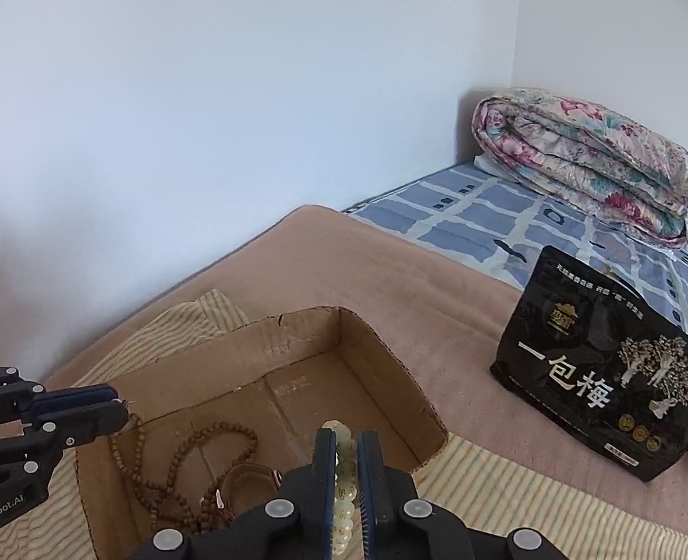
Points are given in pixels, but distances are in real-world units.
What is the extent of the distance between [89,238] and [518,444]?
0.51m

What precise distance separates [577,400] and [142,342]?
1.528 feet

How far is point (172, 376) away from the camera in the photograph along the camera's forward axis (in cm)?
27.3

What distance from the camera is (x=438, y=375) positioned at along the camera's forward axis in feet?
1.14

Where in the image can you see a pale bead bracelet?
(344, 488)

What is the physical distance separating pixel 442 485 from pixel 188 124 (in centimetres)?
47.5

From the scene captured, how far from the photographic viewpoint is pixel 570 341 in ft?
0.93

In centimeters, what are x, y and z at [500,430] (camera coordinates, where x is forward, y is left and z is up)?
(29.2, -14.9, -13.6)

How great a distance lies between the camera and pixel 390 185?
32.44 inches

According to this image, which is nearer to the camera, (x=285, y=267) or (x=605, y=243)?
(x=285, y=267)

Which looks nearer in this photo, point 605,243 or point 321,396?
point 321,396

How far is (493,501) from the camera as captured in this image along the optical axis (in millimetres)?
233

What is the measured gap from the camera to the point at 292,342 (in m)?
0.33

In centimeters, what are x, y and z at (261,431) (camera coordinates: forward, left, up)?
(27.8, 7.0, -12.6)

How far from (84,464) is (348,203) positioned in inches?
25.18

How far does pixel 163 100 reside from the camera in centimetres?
34.8

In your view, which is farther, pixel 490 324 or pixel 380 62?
pixel 380 62

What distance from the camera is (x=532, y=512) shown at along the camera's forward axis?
22.1cm
